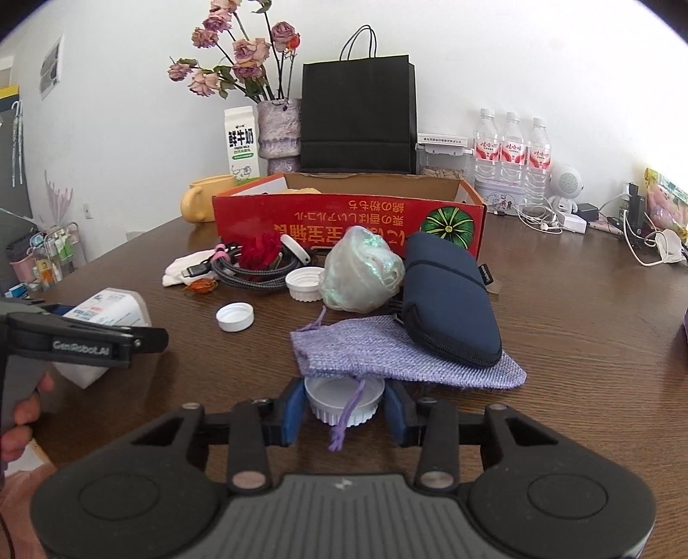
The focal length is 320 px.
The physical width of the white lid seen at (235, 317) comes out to 30 mm.
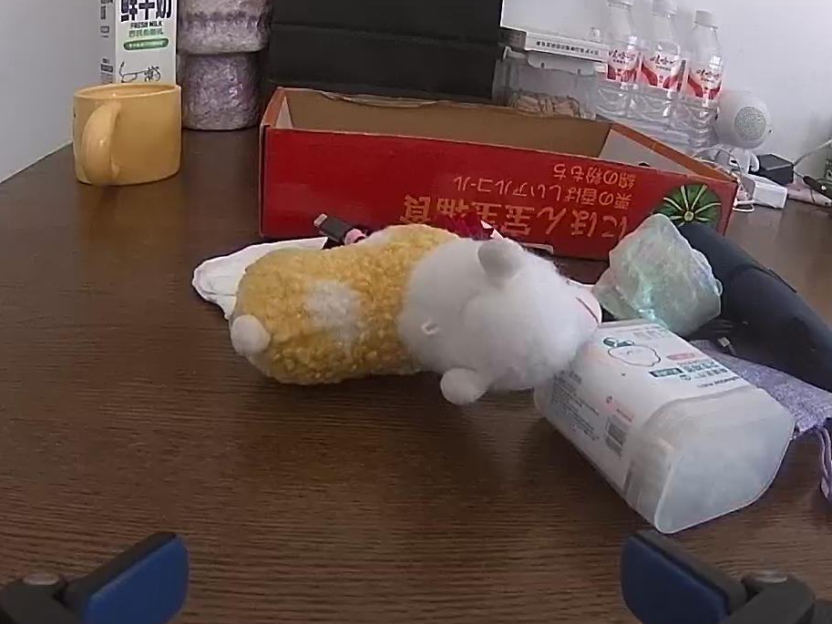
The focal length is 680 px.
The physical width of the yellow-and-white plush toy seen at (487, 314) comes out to 58 mm.
